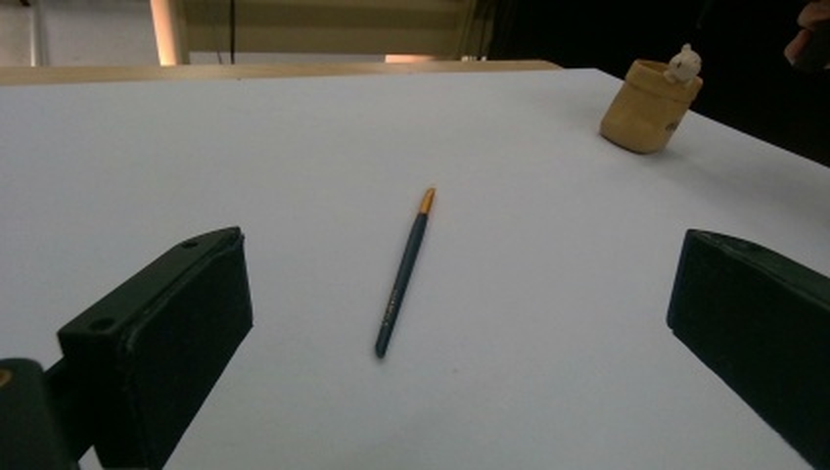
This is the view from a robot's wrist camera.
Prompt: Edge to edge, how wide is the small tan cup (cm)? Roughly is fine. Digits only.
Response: 7

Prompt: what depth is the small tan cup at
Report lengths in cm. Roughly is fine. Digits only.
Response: 41

